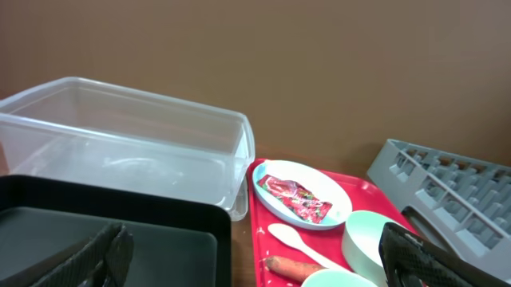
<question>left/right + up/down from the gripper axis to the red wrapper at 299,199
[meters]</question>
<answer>The gripper should go 0.073m to the right and 0.204m down.</answer>
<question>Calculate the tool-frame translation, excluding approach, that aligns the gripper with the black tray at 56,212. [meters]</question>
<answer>To center the black tray at 56,212 on the tool axis, the gripper moves 0.239m to the left and 0.137m down.</answer>
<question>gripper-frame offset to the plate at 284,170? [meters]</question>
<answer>The fingertips will meet the plate at 284,170 after a gripper-frame move of 0.057m to the right, 0.204m down and 0.376m forward.</answer>
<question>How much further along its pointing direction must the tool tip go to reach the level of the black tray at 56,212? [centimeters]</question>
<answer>Still 16.9cm.</answer>
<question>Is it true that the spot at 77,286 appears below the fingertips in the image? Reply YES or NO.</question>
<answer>YES.</answer>
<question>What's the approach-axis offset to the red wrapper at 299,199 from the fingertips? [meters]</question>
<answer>0.281m ahead.</answer>
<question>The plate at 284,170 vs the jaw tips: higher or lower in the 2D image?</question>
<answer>In the 2D image, the plate at 284,170 appears higher than the jaw tips.</answer>
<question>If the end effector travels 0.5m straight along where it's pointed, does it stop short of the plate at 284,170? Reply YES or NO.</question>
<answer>NO</answer>
